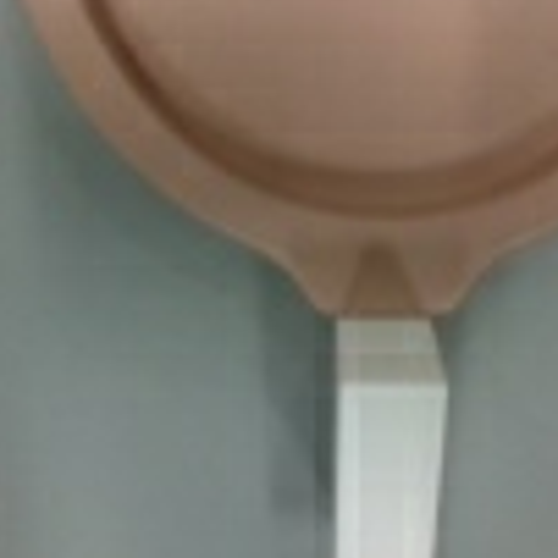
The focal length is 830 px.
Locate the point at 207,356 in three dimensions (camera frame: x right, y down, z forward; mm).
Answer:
(-17, 18, 195)

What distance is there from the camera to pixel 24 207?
184 millimetres

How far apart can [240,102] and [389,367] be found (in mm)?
59

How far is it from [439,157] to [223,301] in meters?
0.058

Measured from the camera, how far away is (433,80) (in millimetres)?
163

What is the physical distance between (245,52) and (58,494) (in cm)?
11.9

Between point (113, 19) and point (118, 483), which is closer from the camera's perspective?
point (113, 19)

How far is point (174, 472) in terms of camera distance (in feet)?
0.681

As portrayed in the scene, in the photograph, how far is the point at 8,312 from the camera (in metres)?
0.193

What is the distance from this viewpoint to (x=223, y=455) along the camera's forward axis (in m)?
0.205

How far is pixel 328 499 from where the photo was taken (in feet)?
0.685

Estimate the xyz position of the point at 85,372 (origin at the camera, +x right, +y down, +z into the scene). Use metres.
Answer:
(-0.045, 0.022, 0.198)

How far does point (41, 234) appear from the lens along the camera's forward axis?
186 mm

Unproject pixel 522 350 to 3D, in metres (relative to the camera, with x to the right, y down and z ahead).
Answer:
(0.056, 0.017, 0.191)

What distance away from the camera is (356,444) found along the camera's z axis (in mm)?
152

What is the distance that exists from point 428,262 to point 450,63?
0.126ft

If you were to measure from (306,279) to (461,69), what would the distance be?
0.050 metres

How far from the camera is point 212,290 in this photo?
0.189 metres
